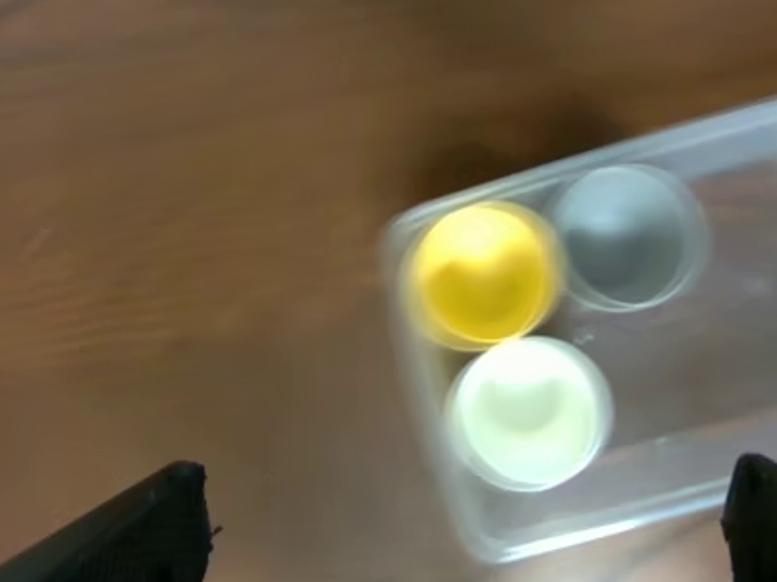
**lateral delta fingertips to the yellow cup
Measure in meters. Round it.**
right by 0.02 metres

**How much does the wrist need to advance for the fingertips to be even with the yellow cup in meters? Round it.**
0.25 metres

